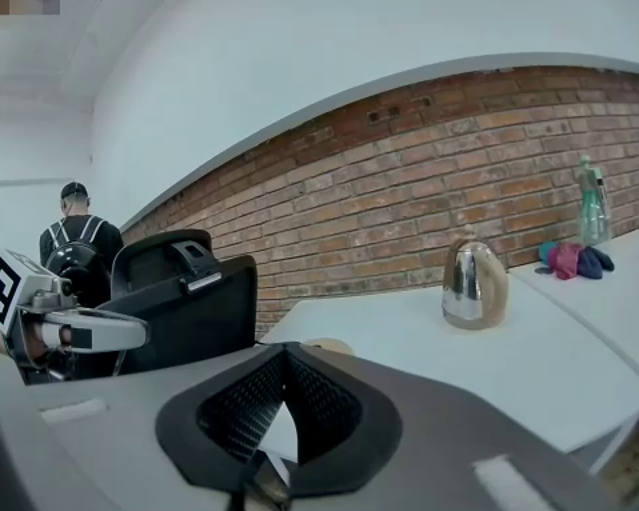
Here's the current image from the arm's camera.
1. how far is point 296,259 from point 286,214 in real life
0.197 m.
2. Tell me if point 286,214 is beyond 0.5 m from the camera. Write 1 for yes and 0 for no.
1
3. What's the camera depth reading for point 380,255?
0.737 m.
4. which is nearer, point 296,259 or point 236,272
Point 236,272.
